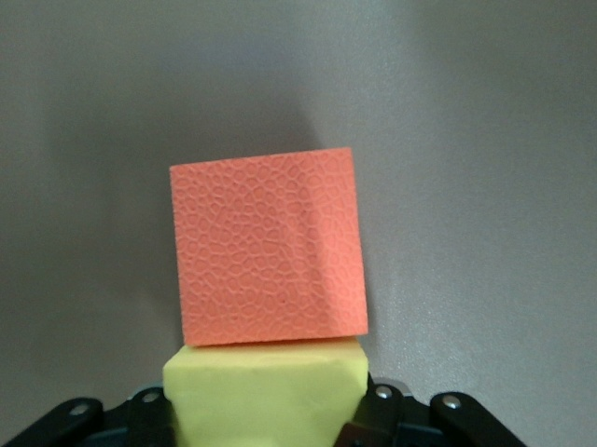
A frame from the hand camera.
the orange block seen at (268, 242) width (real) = 5.8 cm
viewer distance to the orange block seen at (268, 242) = 11.3 cm
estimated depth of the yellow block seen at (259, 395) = 10.8 cm
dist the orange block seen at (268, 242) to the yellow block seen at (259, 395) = 4.6 cm
